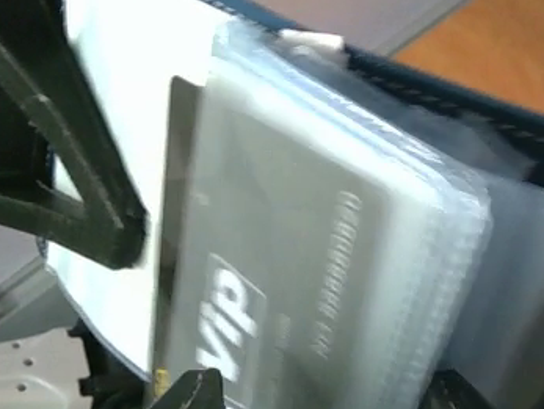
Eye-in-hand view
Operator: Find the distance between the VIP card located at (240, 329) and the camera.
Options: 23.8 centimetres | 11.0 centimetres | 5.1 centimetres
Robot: 11.0 centimetres
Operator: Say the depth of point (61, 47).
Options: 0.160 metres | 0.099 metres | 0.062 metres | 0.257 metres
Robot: 0.160 metres
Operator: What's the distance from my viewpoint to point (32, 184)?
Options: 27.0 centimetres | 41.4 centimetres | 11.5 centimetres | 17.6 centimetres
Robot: 17.6 centimetres
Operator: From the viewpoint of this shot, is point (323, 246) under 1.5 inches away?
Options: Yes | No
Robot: No
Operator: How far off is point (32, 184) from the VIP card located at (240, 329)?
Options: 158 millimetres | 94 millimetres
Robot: 94 millimetres
